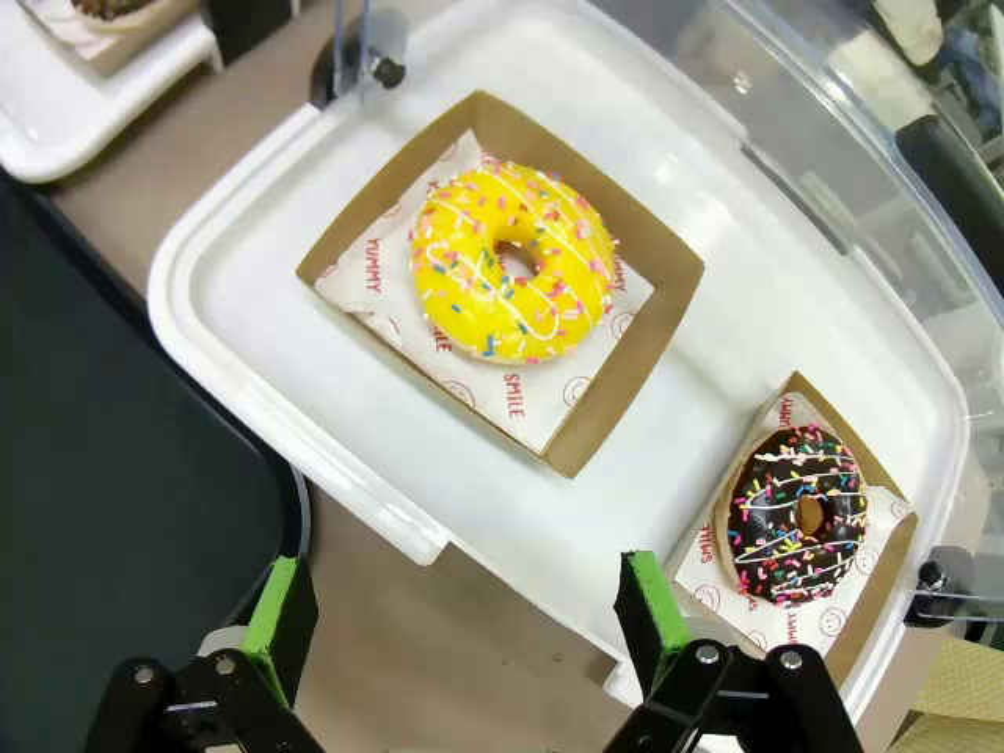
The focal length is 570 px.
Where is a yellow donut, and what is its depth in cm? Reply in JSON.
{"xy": [507, 320], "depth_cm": 22.8}
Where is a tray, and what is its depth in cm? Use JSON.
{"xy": [350, 416], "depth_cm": 24.0}
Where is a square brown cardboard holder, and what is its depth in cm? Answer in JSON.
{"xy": [661, 258], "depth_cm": 26.9}
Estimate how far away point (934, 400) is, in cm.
33.7
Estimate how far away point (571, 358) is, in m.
0.268
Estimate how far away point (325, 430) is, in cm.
22.1
